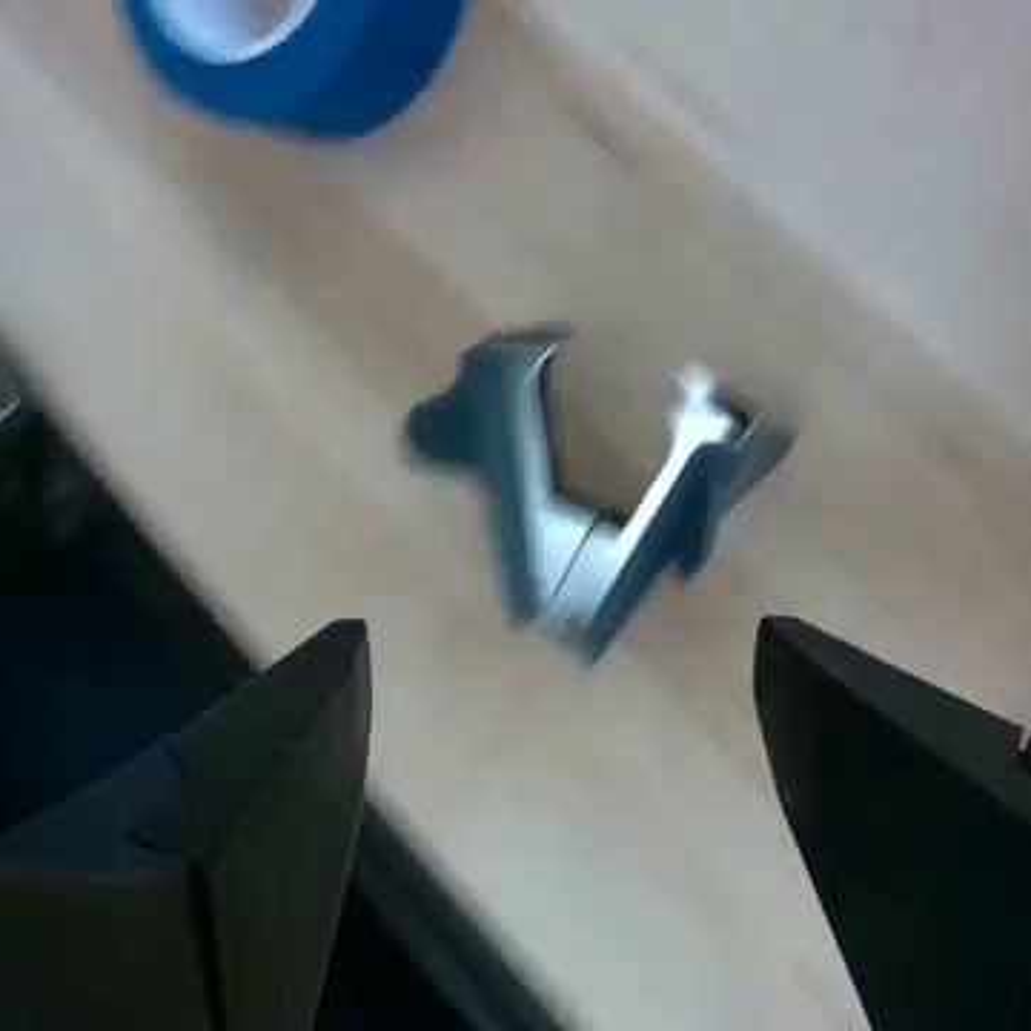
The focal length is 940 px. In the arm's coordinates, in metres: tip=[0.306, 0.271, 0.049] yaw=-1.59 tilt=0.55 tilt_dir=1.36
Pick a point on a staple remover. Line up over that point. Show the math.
Staple remover: pixel (594, 516)
Where the gripper would land: (706, 571)
Gap right in the picture ≈ -0.017 m
Gap up in the picture ≈ 0.007 m
Picture right, in the arm's axes = (cos(yaw), sin(yaw)) = (cos(-1.59), sin(-1.59)) = (-0.019, -1.000)
Picture up, in the arm's axes = (-sin(yaw), cos(yaw)) = (1.000, -0.019)
Move = gap right * picture right + gap up * picture up = -0.017 * (-0.019, -1.000) + 0.007 * (1.000, -0.019) = (0.007, 0.017) m
New position = tip + move = (0.306, 0.271) + (0.007, 0.017) = (0.313, 0.288) m
Distance to move = sqrt(0.007^2 + 0.017^2) = 0.018 m
Already lined up (within 0.02 m)? 0.018 < 0.02, so yes
